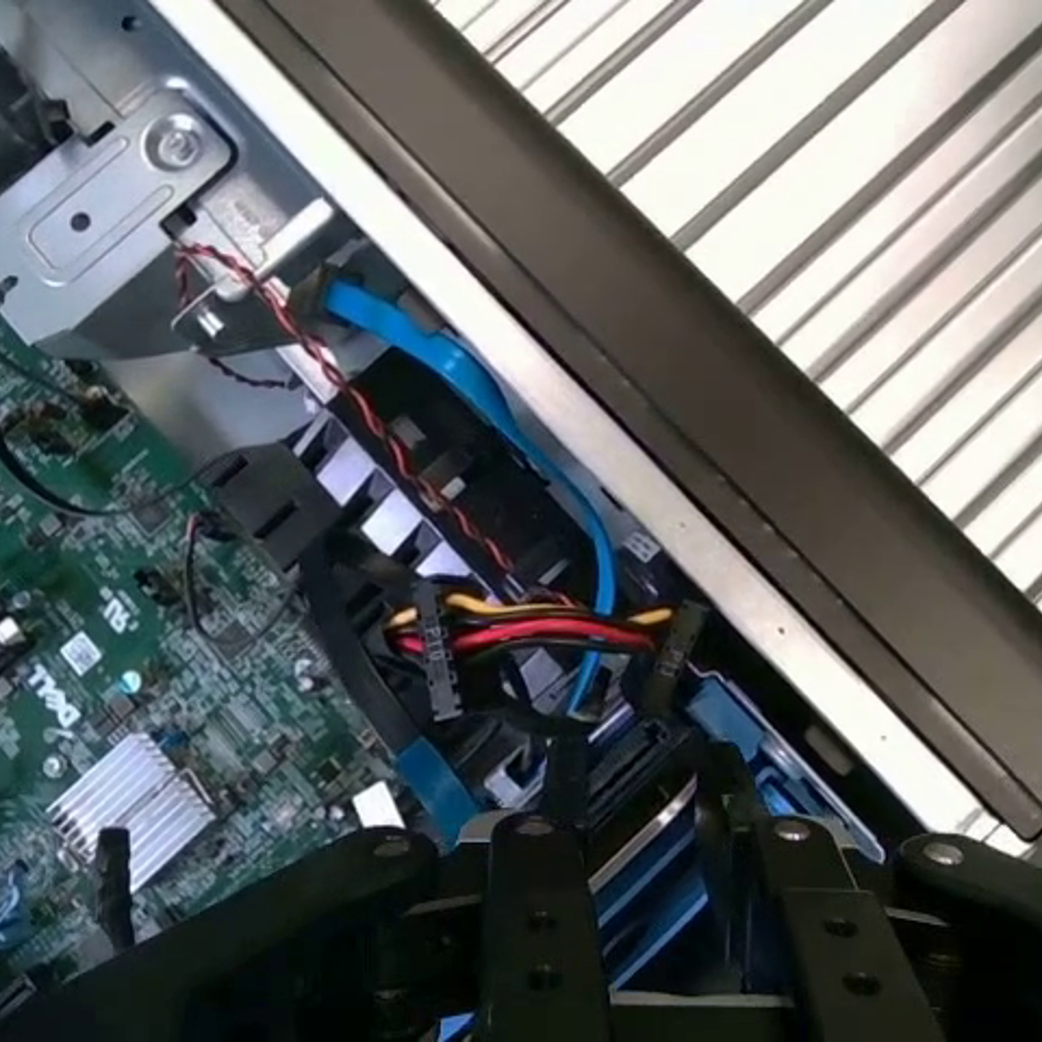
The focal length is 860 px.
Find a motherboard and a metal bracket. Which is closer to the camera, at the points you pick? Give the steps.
Motherboard: at (111, 710), depth ≈ 32.1 cm
Metal bracket: at (72, 233), depth ≈ 25.7 cm
Comparison: 25.7 < 32.1
Closer to the camera: metal bracket
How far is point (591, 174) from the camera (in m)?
0.183
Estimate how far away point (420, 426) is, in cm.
24.5
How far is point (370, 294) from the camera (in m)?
0.197
